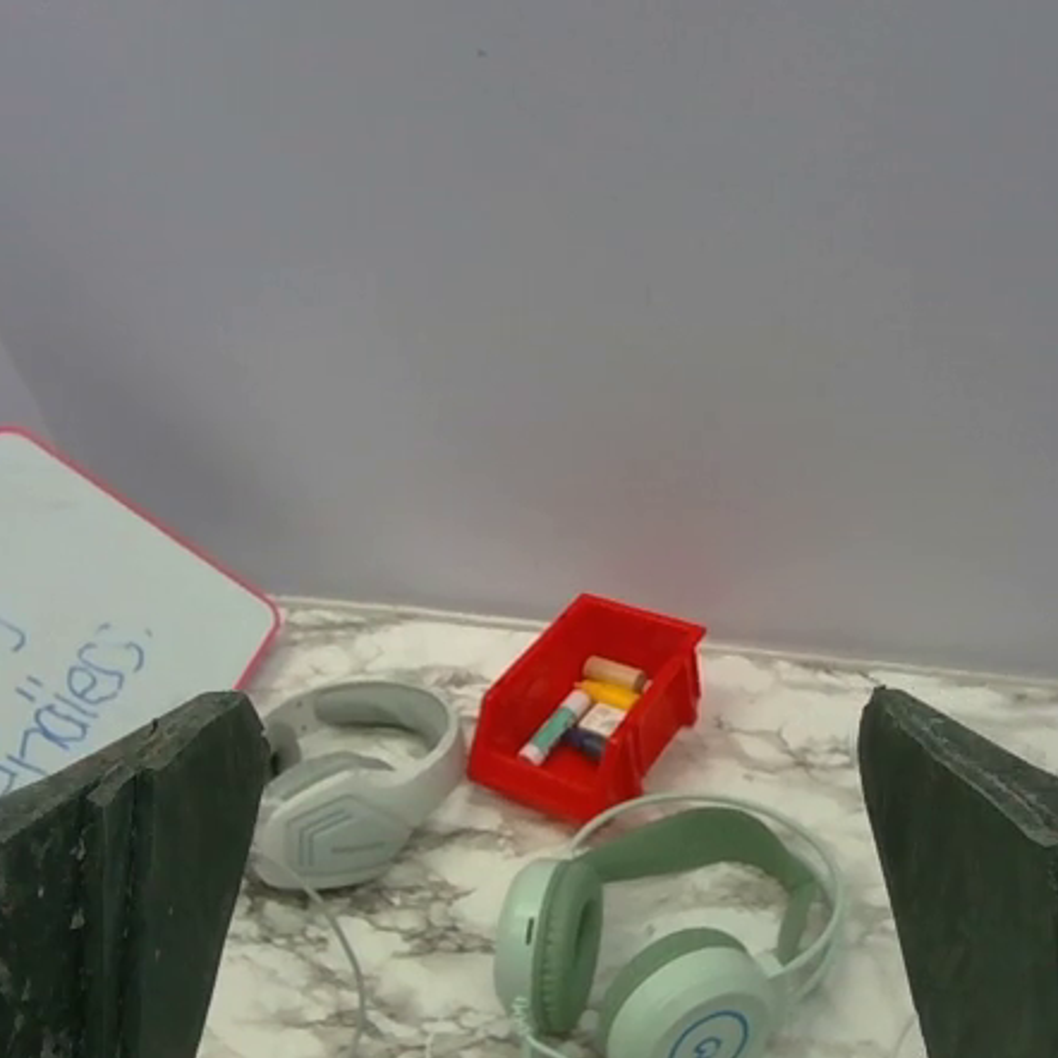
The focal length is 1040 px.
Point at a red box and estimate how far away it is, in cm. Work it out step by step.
Position in the image: (568, 788)
Edge pixels: (498, 678), (671, 736)
Apparent size = sqrt((671 - 498)**2 + (736 - 678)**2) = 182 px
Real size ~ 13.9 cm
Distance = focal length * real size / apparent size = 1040 * 13.9 / 182 = 79.4 cm
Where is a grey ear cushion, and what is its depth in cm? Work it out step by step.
Position in the image: (568, 920)
Edge pixels: (553, 1035), (578, 862)
Apparent size = sqrt((578 - 553)**2 + (1035 - 862)**2) = 175 px
Real size ~ 9.8 cm
Distance = focal length * real size / apparent size = 1040 * 9.8 / 175 = 58.2 cm
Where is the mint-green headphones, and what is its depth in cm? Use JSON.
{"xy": [702, 994], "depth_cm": 55.3}
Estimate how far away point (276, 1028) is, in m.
0.678
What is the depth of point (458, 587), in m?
1.004
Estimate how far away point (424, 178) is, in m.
0.753
